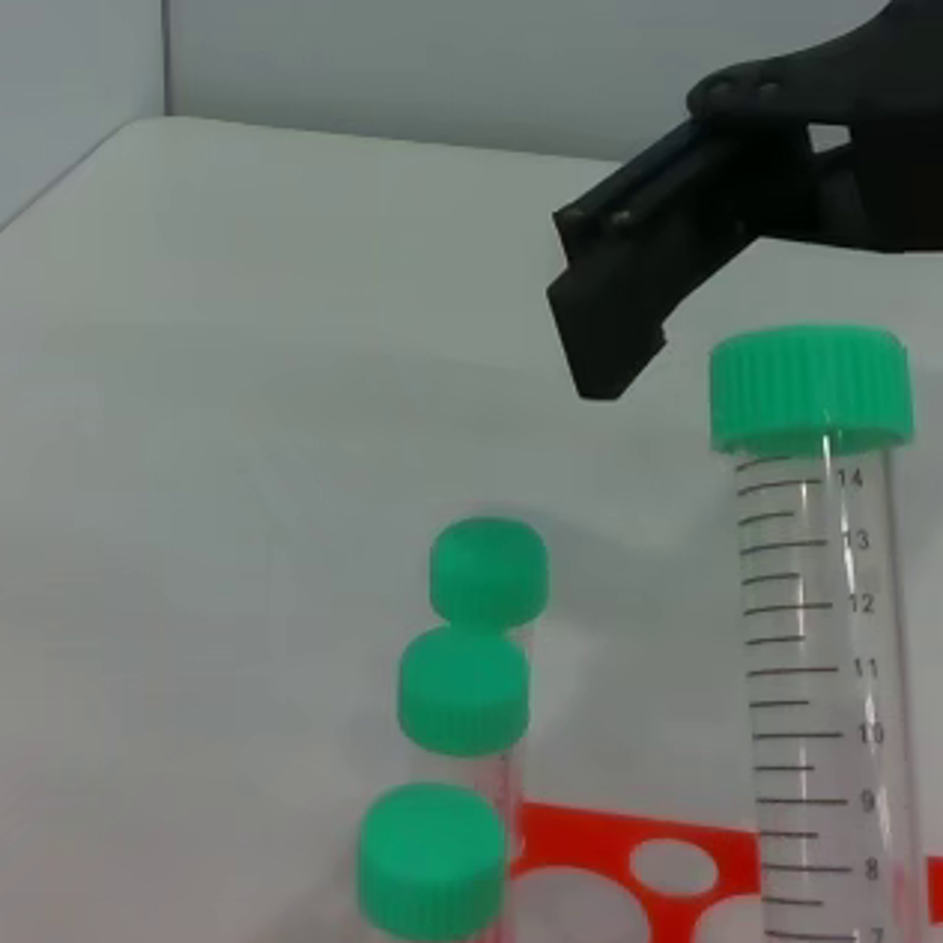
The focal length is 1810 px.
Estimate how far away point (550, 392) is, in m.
0.611
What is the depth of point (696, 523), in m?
0.539
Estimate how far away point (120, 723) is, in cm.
44.3
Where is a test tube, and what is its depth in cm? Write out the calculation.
Location: (431, 875)
Opposite edges: (359, 902), (502, 902)
Span in the image = 502 - 359 = 143 px
Real span: about 1.9 cm
Distance from the camera = focal length * real span / span in the image = 1810 * 1.9 / 143 = 24.0 cm
